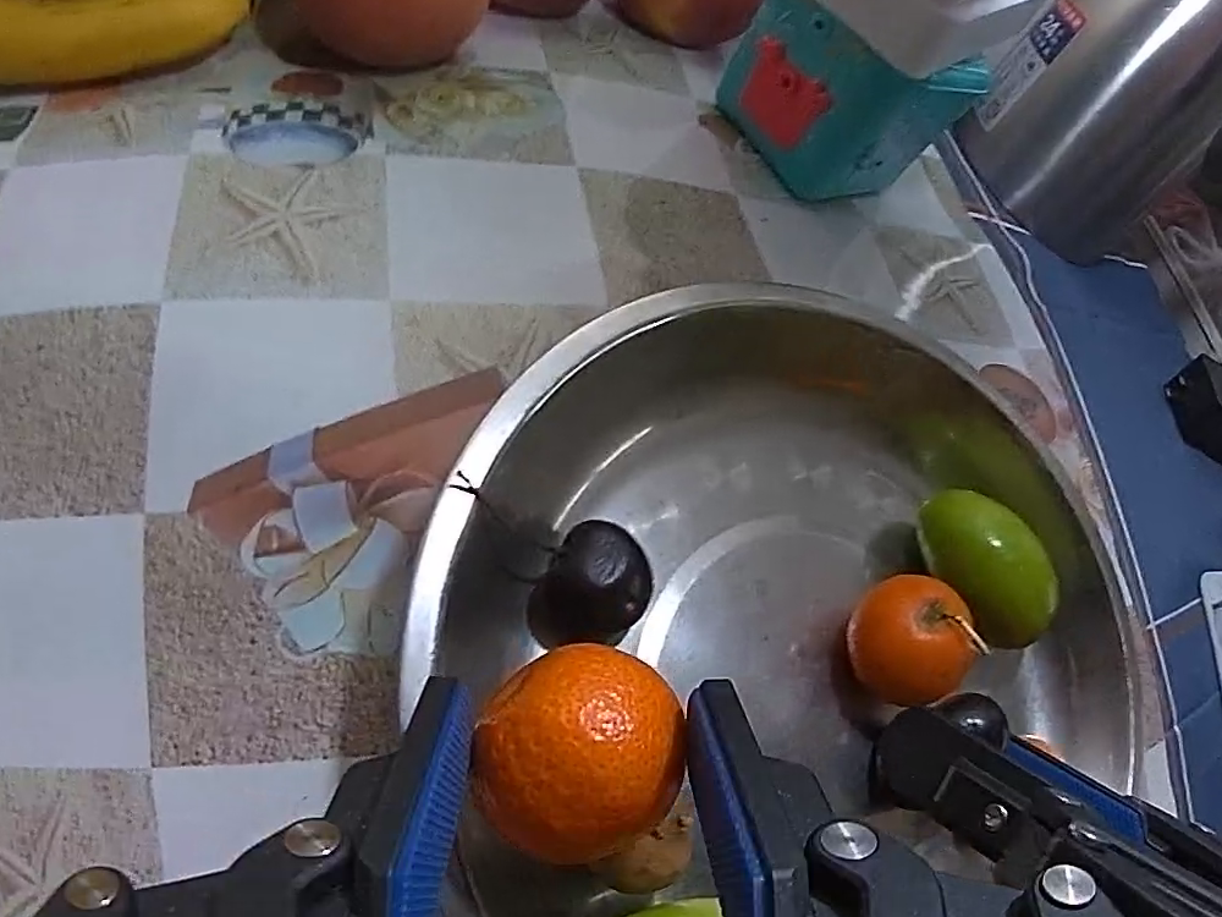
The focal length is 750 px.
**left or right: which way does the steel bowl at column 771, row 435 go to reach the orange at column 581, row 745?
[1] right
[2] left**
2

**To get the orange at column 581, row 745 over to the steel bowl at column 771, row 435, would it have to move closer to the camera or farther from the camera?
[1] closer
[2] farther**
2

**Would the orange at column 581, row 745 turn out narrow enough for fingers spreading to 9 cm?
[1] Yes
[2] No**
1

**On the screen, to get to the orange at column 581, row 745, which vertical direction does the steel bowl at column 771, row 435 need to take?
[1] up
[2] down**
2

